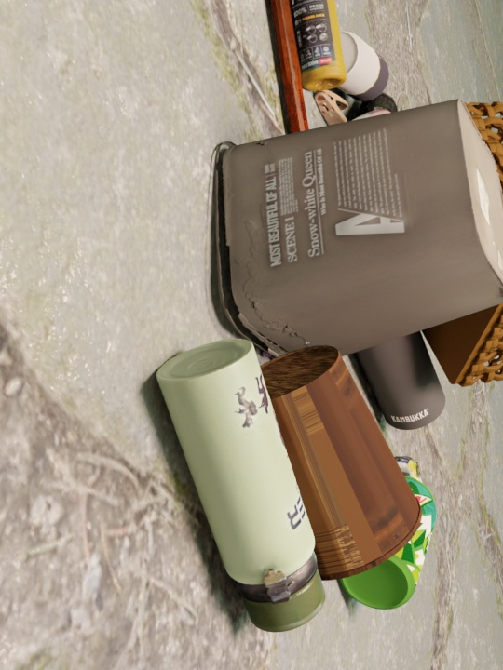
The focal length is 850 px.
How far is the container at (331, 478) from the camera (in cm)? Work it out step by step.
Edges: (313, 346), (377, 565)
Real size across the view ≈ 20.1 cm
Apparent size = √((377 − 313)² + (565 − 346)²) = 228 px
Depth = focal length × real size / apparent size = 850 × 20.1 / 228 = 74.9 cm
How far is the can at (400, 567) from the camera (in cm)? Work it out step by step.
Edges: (429, 490), (358, 603)
Real size across the view ≈ 14.7 cm
Apparent size = √((429 − 358)² + (603 − 490)²) = 133 px
Depth = focal length × real size / apparent size = 850 × 14.7 / 133 = 93.9 cm
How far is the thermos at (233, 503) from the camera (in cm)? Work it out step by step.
Edges: (199, 346), (294, 629)
Real size across the view ≈ 23.2 cm
Apparent size = √((294 − 199)² + (629 − 346)²) = 299 px
Depth = focal length × real size / apparent size = 850 × 23.2 / 299 = 66.0 cm
